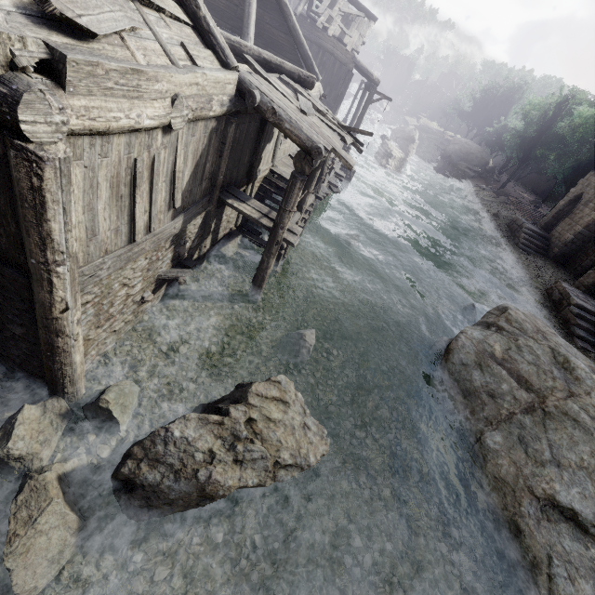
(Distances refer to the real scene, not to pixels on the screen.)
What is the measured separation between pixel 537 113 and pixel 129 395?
45406 mm

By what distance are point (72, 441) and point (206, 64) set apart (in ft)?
25.0

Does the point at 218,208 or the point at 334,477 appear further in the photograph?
the point at 218,208

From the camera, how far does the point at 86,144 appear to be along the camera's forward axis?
156 inches

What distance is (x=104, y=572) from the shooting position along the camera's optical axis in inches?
184

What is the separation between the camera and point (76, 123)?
3.57 m

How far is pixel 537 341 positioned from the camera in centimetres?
1014

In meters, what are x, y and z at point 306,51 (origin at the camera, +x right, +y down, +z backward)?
(0.39, -10.91, -13.20)

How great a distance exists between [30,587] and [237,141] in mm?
9559

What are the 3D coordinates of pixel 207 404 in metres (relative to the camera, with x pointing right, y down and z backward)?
(-1.93, 2.31, -6.41)

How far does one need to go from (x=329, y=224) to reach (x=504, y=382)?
1130cm

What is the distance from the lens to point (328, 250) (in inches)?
585

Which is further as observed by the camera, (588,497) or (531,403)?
(531,403)

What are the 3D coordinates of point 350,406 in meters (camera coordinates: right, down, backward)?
(1.57, 3.26, -8.87)

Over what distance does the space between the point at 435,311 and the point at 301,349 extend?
8.84 metres

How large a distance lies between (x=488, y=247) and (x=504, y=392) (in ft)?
63.4

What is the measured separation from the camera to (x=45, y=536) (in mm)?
4340

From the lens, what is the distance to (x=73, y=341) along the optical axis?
502 centimetres

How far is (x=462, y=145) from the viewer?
4681cm

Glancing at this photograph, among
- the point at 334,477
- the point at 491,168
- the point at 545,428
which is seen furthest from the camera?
the point at 491,168

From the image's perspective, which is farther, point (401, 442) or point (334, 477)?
point (401, 442)

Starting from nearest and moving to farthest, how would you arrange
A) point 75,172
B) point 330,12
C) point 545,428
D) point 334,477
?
point 75,172 < point 334,477 < point 545,428 < point 330,12

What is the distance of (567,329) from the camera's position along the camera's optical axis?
55.6 ft
